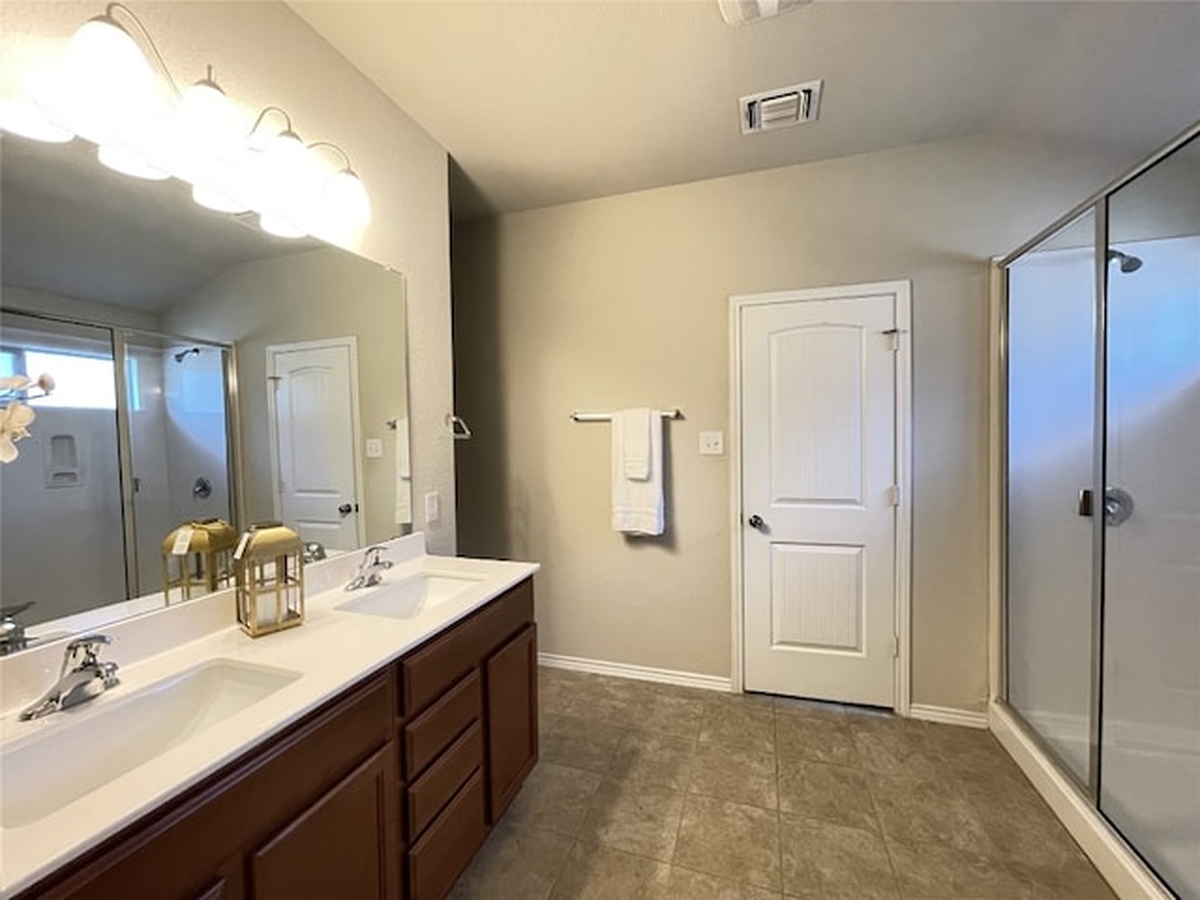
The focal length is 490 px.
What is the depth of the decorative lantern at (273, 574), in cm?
124.3
